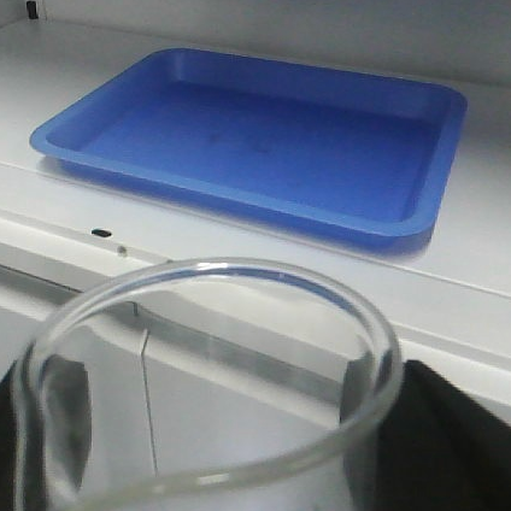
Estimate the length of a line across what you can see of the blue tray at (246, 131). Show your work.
True size: about 32.6 cm
Edges: (85, 95), (447, 177)
Apparent size = sqrt((447 - 85)^2 + (177 - 95)^2) = 371 px
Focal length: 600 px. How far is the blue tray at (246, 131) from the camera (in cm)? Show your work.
Distance from the camera = focal length * true size / apparent size = 600 * 32.6 / 371 = 52.7 cm
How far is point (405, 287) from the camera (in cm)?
39.2
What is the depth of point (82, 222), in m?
0.45
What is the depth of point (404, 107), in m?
0.58
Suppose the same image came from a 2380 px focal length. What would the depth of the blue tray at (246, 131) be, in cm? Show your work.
Distance from the camera = focal length * true size / apparent size = 2380 * 32.6 / 371 = 209.1 cm
